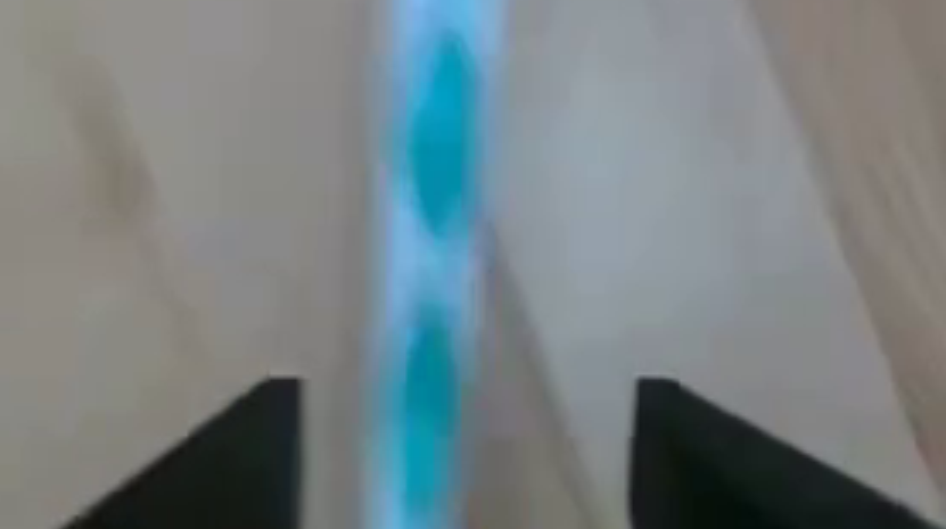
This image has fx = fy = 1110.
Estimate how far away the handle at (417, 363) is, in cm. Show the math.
Actual span ≈ 1.3 cm
Opposite edges: (369, 361), (468, 367)
Span in pixels = √((468 − 369)² + (367 − 361)²) = 99 px
Distance = focal length × actual span ÷ span in pixels = 1110 × 1.3 ÷ 99 = 14.6 cm
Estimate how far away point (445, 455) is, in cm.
14.2
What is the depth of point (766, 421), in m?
0.143
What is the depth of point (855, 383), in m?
0.144
